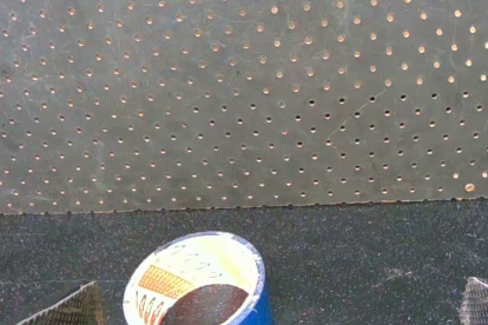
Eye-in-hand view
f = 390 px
<question>In the wrist camera, up or down from the end effector centerline, how far is the tape roll? Measure in centimeters.</question>
<answer>down: 15.3</answer>
<question>how far left or right do the fingers have to go to be in line with the pegboard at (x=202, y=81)
Measure in centimeters.</question>
<answer>left: 7.4</answer>
<question>How far do the fingertips need to slide left or right to match up with the tape roll? Measure in centimeters.</question>
<answer>left: 6.3</answer>
<question>How far in front of the end effector tip, along its axis, is the pegboard? Measure in centimeters.</question>
<answer>25.5</answer>
<question>What advance is still needed to bring the fingertips level with the tape roll? Measure in centimeters.</question>
<answer>11.9</answer>
